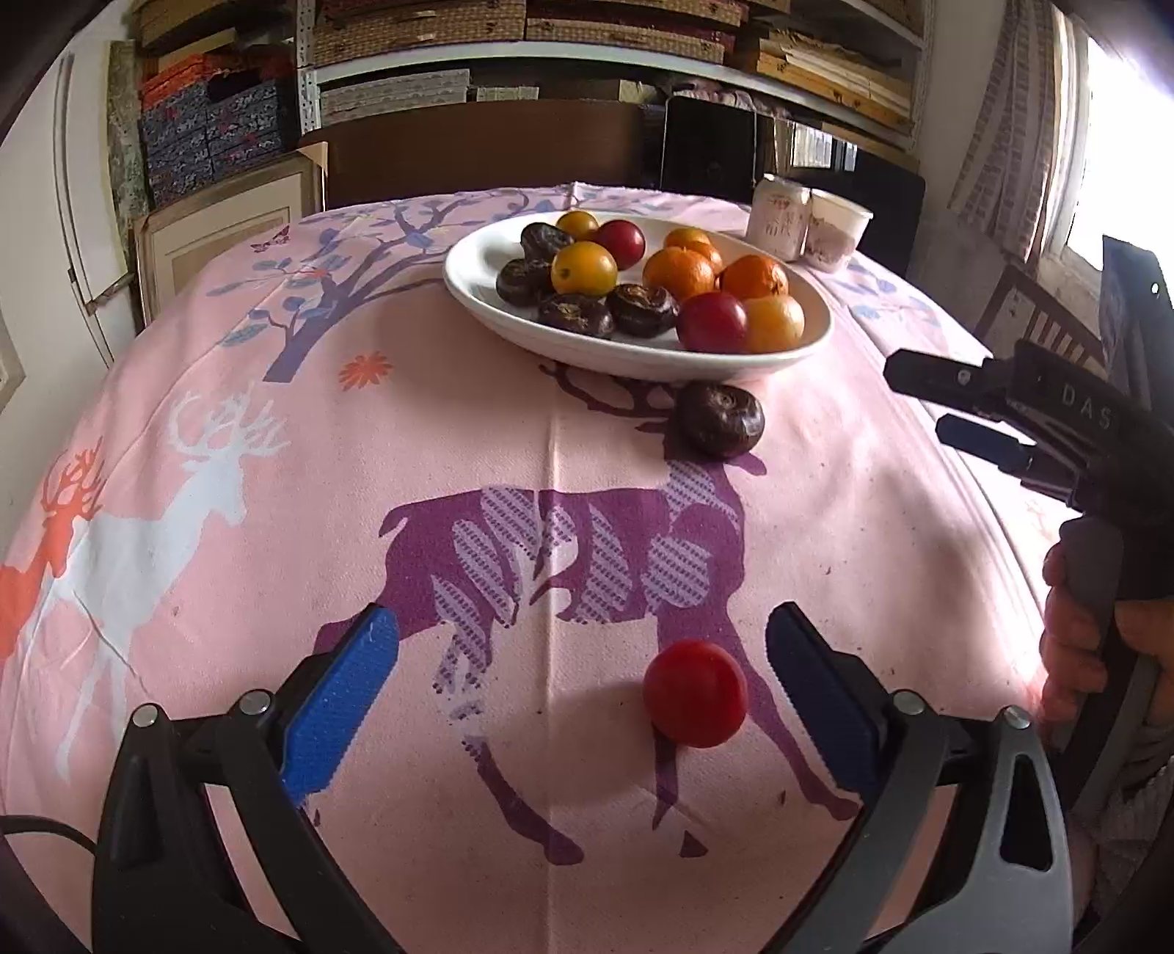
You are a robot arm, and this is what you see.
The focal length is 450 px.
Towing the red fruit at (695, 687) and the yellow fruit at (585, 266) away from the lens together, is the red fruit at (695, 687) the trailing one? yes
Trimming the image from the top edge downward, which of the red fruit at (695, 687) or the yellow fruit at (585, 266) stays visible longer? the red fruit
